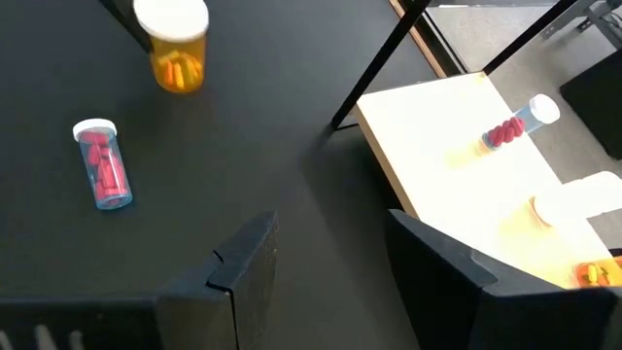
The displacement from the fingertips to the black post near column 406, row 17 in the end-effector frame is 5 centimetres to the right, 8 centimetres up and 14 centimetres forward.
In the photo, the red-pill bottle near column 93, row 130 is found to the left of the gripper.
The fingertips would draw even with the red-pill bottle after a forward move of 12 centimetres.
